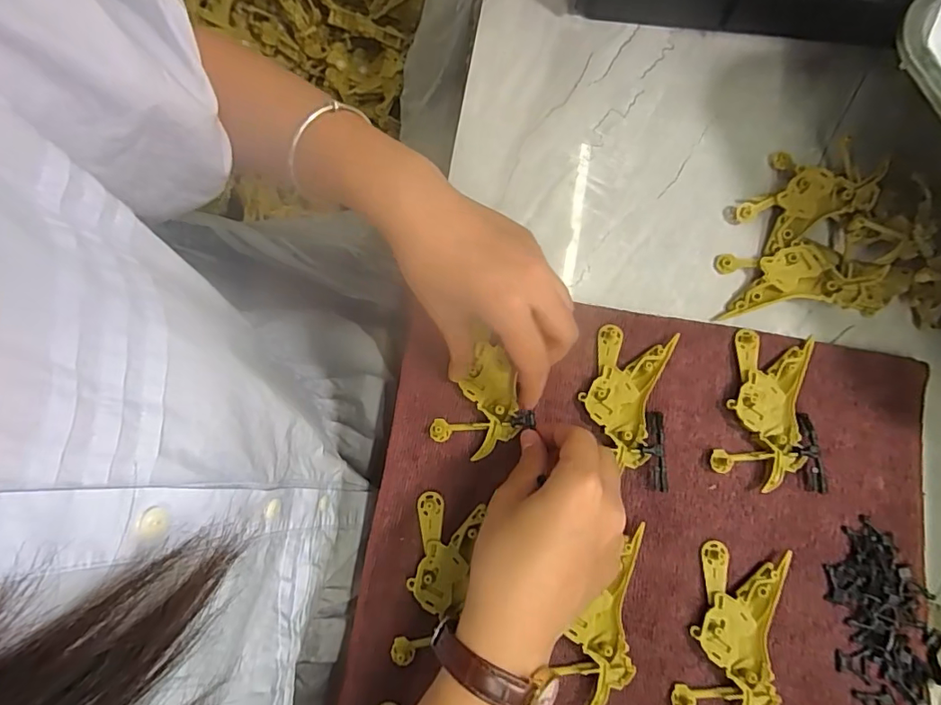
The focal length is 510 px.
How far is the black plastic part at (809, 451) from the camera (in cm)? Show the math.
Edge pixels: (799, 411), (817, 492)
Physical size ≈ 5.2 cm
Apparent size = √((817 - 799)² + (492 - 411)²) = 83 px
Depth = focal length × physical size / apparent size = 510 × 5.2 / 83 = 32.0 cm
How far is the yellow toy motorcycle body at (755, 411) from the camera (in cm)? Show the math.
Edge pixels: (794, 345), (763, 493)
Physical size ≈ 9.7 cm
Apparent size = √((794 - 763)² + (493 - 345)²) = 151 px
Depth = focal length × physical size / apparent size = 510 × 9.7 / 151 = 32.8 cm
